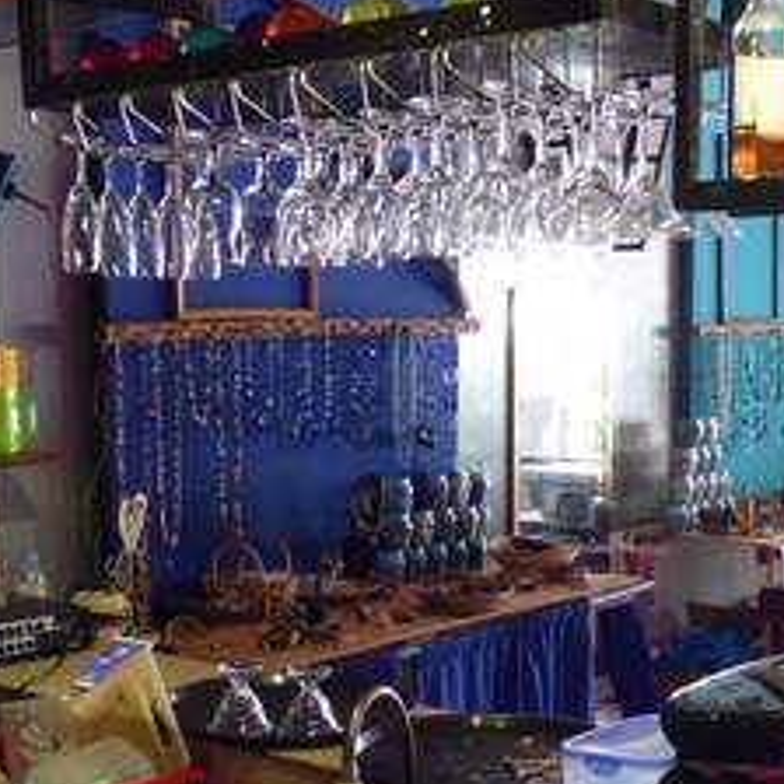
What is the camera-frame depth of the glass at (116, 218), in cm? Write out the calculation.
Edges: (112, 157), (116, 278)
True size across the line of sight ≈ 18.8 cm
Size in pixels = sqrt((116 - 112)^2 + (278 - 157)^2) = 121 px
Focal length ≈ 1460 px
Distance = focal length * true size / size in pixels = 1460 * 18.8 / 121 = 226.8 cm
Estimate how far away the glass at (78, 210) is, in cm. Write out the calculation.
Edges: (82, 148), (79, 277)
True size across the line of sight ≈ 19.8 cm
Size in pixels = sqrt((82 - 79)^2 + (277 - 148)^2) = 129 px
Distance = focal length * true size / size in pixels = 1460 * 19.8 / 129 = 224.1 cm
